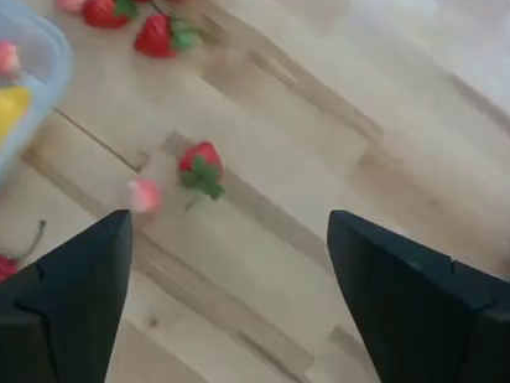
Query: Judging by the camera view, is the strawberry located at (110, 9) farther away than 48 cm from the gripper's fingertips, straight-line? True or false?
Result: false
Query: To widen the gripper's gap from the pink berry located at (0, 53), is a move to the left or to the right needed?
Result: right
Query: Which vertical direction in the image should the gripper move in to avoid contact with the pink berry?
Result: down
